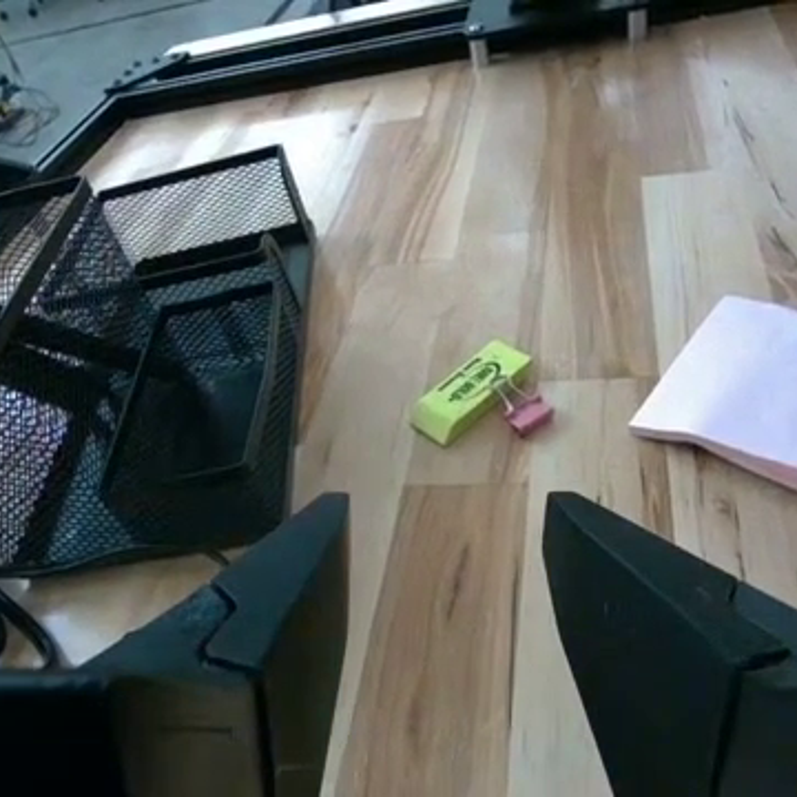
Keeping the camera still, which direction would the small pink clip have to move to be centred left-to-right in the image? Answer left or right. left
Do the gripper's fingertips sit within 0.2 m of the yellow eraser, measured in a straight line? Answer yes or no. yes
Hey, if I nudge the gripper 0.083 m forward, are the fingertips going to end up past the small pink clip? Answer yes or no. no
